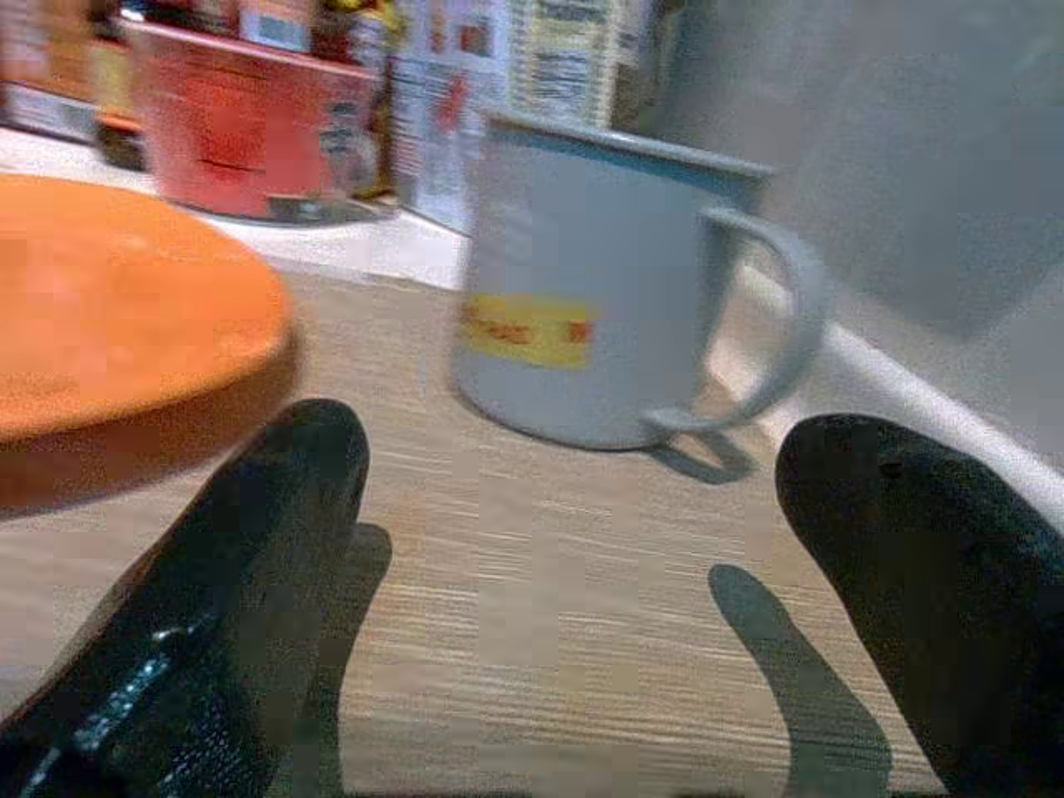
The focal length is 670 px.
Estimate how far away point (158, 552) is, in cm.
6.4
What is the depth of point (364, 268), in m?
0.291
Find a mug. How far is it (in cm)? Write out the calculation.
Position in the image: (599, 283)
Edge pixels: (468, 262), (821, 335)
Apparent size = sqrt((821 - 468)**2 + (335 - 262)**2) = 360 px
True size ~ 8.8 cm
Distance = focal length * true size / apparent size = 670 * 8.8 / 360 = 16.4 cm
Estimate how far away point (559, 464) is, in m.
0.161
